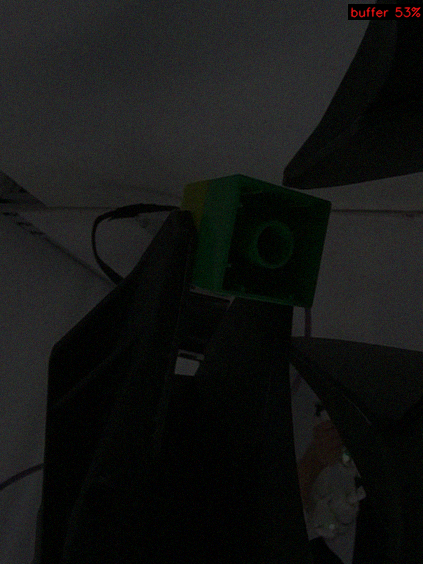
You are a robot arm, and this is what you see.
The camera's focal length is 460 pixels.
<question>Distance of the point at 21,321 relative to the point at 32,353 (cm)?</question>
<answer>6.3 cm</answer>
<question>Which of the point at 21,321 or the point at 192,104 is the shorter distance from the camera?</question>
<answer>the point at 192,104</answer>
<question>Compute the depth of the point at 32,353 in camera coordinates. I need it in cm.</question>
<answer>78.0 cm</answer>
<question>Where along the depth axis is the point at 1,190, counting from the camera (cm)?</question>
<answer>68.3 cm</answer>
